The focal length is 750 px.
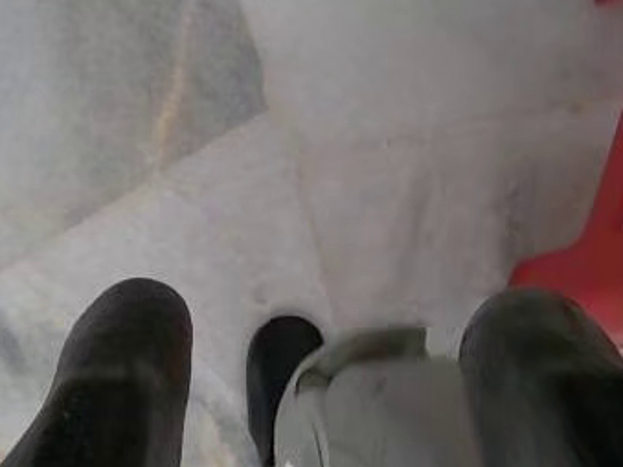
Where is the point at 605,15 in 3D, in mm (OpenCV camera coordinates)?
(254, -187, 674)

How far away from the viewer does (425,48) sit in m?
0.66

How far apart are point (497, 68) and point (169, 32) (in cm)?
28.4

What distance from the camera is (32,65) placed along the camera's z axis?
0.65m

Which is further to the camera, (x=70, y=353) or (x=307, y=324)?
(x=307, y=324)

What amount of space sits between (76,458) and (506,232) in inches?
24.32

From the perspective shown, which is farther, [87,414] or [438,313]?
[438,313]

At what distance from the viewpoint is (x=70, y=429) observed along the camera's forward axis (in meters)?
0.06

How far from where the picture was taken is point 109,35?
65.1 centimetres

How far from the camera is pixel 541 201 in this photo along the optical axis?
2.146ft

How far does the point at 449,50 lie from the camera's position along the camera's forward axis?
0.67 metres

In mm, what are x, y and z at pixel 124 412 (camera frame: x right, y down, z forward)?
(-18, 17, 68)

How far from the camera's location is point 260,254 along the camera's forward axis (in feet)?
2.09

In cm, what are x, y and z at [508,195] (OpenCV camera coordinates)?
(16.8, -3.1, 65.3)

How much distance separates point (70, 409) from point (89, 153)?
60.2 cm

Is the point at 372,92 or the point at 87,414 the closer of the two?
the point at 87,414

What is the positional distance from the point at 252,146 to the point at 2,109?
0.713ft

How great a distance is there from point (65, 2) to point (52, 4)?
11 mm

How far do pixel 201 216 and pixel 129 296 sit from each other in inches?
21.53

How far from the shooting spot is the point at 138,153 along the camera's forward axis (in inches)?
25.24

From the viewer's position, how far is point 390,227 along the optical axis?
64.5cm
